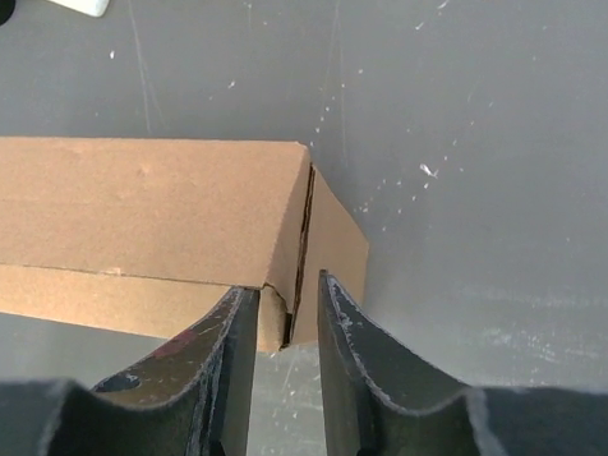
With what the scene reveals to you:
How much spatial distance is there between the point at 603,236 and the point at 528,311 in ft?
0.214

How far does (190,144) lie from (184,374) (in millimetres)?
108

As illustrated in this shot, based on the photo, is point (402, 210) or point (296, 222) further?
point (402, 210)

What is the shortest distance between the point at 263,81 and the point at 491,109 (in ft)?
0.539

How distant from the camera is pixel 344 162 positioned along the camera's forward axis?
1.154 ft

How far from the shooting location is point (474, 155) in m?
0.333

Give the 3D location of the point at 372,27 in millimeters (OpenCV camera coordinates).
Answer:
(50, -147, 362)

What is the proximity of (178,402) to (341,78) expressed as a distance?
1.081ft

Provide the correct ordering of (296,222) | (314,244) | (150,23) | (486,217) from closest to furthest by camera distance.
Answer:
(296,222) → (314,244) → (486,217) → (150,23)

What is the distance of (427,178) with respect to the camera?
0.338 metres

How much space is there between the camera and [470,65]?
342 mm

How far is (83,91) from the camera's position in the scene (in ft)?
1.346

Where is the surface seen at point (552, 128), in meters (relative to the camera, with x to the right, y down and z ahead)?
(0.162, -0.065, 0.325)

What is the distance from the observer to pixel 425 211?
0.335 m

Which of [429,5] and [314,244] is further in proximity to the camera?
[429,5]

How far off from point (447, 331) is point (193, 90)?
0.844 feet

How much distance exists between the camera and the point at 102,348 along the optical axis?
0.373 metres

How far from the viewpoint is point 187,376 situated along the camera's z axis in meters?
0.077

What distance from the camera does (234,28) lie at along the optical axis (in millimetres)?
387

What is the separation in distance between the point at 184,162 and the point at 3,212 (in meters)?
0.065

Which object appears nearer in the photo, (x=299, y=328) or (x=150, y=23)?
(x=299, y=328)

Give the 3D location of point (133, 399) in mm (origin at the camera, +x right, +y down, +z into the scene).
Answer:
(-22, 22, 65)

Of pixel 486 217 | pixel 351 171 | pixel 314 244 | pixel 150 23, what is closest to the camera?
pixel 314 244
